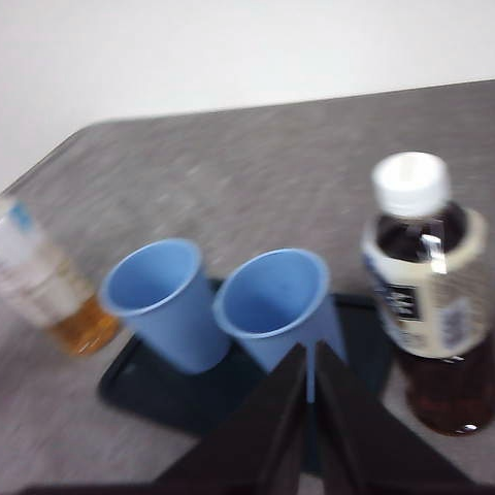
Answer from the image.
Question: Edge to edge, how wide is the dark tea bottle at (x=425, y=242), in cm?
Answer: ~5.9 cm

